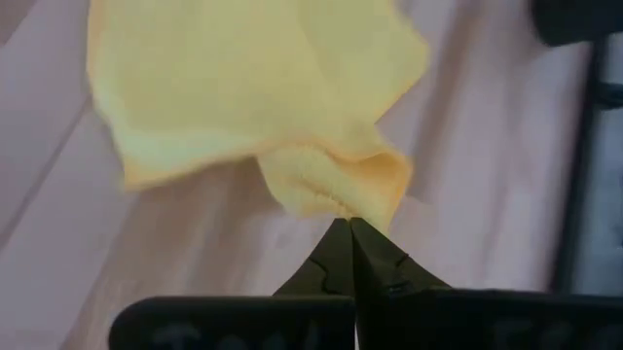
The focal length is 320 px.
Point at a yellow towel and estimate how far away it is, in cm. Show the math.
Position in the image: (232, 79)
Endpoints: (102, 115), (381, 115)
Apparent size = 381 - 102 = 279 px
Actual size ~ 19.2 cm
Distance = focal length * actual size / apparent size = 320 * 19.2 / 279 = 22.0 cm
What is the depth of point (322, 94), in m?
0.234
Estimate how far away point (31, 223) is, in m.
0.160
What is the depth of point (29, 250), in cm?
15.9
